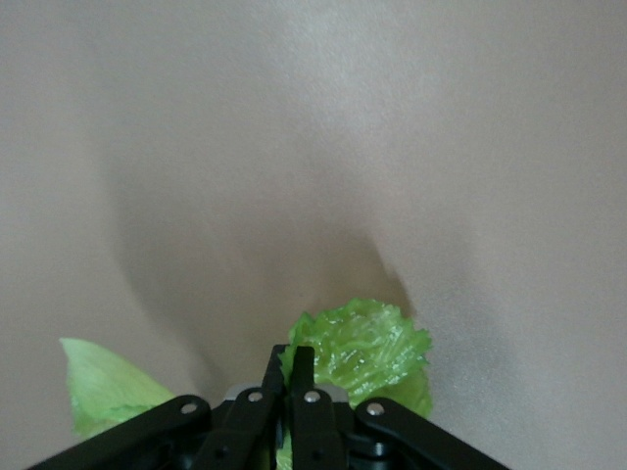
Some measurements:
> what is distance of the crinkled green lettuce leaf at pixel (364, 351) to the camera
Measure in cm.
16.8 cm.
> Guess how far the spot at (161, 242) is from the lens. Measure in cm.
20.1 cm.
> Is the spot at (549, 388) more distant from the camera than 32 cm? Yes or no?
No.
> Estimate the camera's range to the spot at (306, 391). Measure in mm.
123 mm.
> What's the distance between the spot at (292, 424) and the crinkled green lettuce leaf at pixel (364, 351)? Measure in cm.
6.8 cm.
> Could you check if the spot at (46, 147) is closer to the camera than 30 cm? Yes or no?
Yes.
